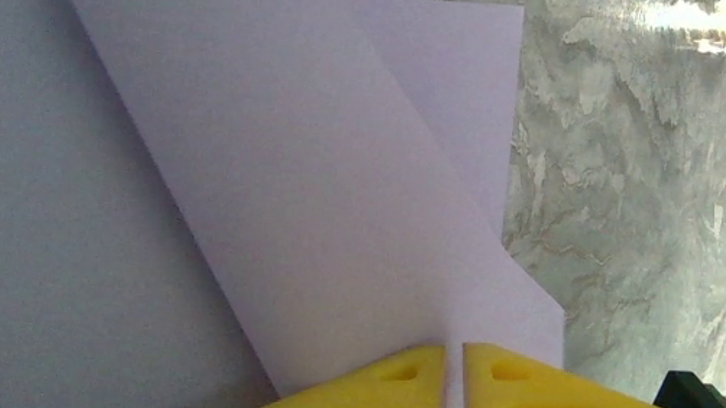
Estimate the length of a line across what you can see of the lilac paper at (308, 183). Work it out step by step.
Physical size ≈ 3.6 cm
Edges: (206, 256), (414, 110)
Apparent size = √((414 - 206)² + (256 - 110)²) = 254 px
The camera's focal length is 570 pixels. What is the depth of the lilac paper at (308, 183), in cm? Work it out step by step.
Distance = focal length × physical size / apparent size = 570 × 3.6 / 254 = 8.1 cm
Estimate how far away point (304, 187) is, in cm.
7.3
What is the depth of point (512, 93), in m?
0.124
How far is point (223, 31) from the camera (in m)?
0.063
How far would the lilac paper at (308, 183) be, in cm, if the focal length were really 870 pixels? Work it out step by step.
Distance = focal length × physical size / apparent size = 870 × 3.6 / 254 = 12.3 cm
